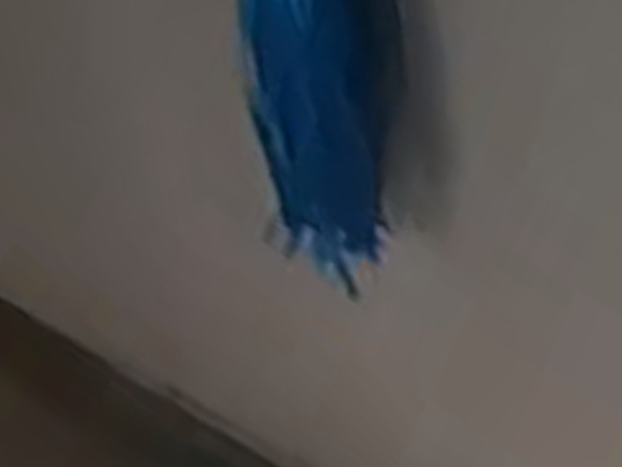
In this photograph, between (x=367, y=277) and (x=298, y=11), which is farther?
(x=367, y=277)

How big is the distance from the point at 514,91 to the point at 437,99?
6.7 cm

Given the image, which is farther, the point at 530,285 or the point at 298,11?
the point at 530,285

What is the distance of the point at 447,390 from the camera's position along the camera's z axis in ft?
4.848

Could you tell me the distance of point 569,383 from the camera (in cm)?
147.7

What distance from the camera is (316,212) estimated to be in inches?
55.37

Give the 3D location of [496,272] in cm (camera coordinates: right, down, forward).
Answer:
(15.2, 3.2, 145.5)

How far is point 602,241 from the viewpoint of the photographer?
1.457 m

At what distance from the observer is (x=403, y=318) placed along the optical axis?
145.3 centimetres

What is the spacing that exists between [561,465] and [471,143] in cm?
28.8

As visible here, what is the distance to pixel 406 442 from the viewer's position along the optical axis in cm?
150.8

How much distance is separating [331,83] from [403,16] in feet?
0.258

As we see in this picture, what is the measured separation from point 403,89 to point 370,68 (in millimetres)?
39

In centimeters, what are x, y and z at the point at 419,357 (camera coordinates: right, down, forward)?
(8.9, 10.2, 147.3)

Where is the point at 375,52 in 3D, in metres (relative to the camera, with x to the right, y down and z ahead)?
(0.049, -0.137, 1.359)

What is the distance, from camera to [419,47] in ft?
4.528

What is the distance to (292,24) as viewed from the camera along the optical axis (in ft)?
4.270

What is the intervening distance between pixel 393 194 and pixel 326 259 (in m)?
0.074

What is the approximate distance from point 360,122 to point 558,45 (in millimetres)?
178

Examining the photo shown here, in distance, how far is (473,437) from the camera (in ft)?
4.915
